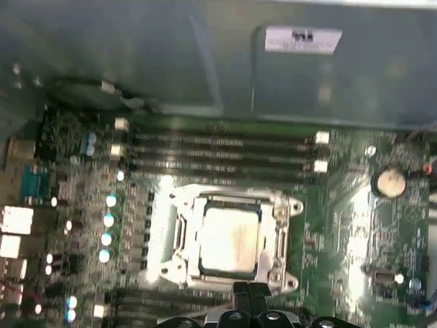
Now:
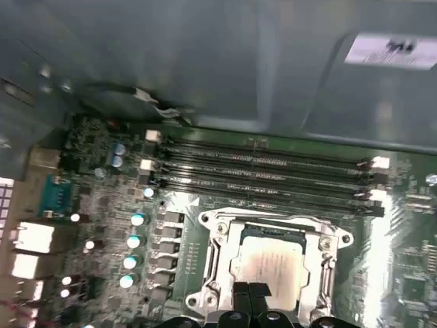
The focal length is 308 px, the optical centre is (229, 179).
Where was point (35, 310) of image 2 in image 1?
[21, 285]
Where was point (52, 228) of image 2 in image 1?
[32, 211]
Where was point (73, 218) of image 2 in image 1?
[52, 203]
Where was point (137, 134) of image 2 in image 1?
[107, 123]
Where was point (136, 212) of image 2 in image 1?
[110, 194]
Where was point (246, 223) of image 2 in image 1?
[208, 199]
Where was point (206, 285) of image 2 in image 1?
[176, 254]
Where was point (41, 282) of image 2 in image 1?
[25, 261]
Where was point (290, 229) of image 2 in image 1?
[247, 201]
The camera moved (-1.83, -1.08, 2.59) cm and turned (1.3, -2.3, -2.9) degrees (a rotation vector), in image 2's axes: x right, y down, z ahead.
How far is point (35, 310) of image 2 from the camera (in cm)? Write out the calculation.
In image 1: (21, 285)
Lens distortion: small
Corrected for the turn = (21, 285) rotated by (-1.3, 2.3, 2.9) degrees = (32, 280)
Disparity in y = 280 - 310 = -30 px
Pixels from centre = 280 - 179 = 101 px
Depth = (focal length × move down - pixels from centre × move ahead) / disparity = (308 × (-1.08) - 101 × 2.59) / (-30) = (-332.64 - 261.59) / (-30) = -594.23 / (-30) = 19.8 cm
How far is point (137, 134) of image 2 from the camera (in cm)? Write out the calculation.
In image 1: (107, 123)
Lens distortion: small
Corrected for the turn = (107, 123) rotated by (-1.3, 2.3, 2.9) degrees = (124, 125)
Disparity in x = 124 - 137 = -13 px
Pixels from centre = 124 - 229 = -105 px
Depth = (focal length × move right - pixels from centre × move ahead) / disparity = (308 × (-1.83) - (-105) × 2.59) / (-13) = (-563.64 - (-271.95)) / (-13) = -291.69 / (-13) = 22.4 cm
